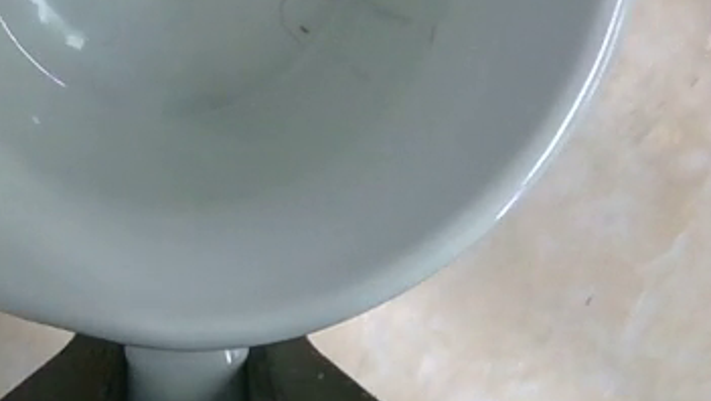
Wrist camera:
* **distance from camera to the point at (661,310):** 0.33 m.
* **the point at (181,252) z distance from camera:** 0.09 m.
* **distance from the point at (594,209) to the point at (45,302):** 0.26 m.
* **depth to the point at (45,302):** 0.08 m.
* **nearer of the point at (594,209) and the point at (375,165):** The point at (375,165).
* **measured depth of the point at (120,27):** 0.11 m.
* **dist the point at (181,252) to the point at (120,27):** 0.04 m.
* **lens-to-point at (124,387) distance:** 0.10 m.
